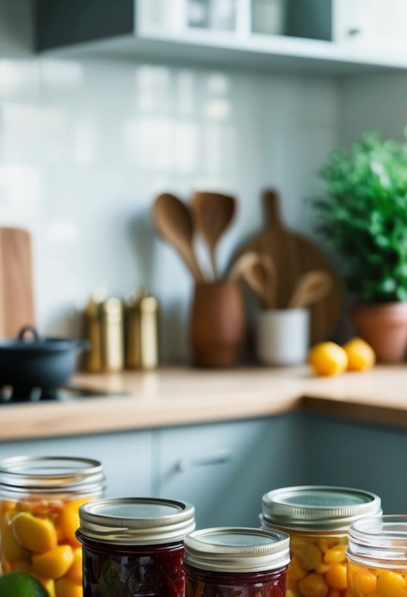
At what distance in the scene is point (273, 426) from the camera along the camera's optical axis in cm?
280

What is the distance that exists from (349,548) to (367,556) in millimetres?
19

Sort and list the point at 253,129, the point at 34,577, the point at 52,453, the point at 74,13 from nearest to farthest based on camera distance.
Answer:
the point at 34,577 < the point at 52,453 < the point at 74,13 < the point at 253,129

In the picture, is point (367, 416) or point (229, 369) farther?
point (229, 369)

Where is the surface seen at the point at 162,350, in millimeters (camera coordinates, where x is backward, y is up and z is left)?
(-3334, -146, 117)

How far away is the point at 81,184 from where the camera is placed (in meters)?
3.16

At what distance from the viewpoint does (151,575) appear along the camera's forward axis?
108 centimetres

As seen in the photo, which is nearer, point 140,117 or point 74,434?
point 74,434

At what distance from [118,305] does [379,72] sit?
1.11 metres

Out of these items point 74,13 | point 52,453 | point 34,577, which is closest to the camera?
point 34,577

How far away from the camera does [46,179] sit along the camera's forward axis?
3096mm

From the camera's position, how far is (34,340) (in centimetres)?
286

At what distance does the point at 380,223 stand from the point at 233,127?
57cm

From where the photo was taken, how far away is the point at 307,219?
362 centimetres

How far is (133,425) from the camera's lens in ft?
8.30

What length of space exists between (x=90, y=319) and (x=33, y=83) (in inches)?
24.8

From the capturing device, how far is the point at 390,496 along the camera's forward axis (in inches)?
105

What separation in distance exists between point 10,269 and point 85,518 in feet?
6.41

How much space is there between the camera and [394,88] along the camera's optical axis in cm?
354

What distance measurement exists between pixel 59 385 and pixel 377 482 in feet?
2.50

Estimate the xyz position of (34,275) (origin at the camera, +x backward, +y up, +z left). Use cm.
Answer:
(-308, 6, 44)

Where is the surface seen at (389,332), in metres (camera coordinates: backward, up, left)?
(-3.33, -0.10, -0.53)

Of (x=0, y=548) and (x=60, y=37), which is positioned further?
(x=60, y=37)
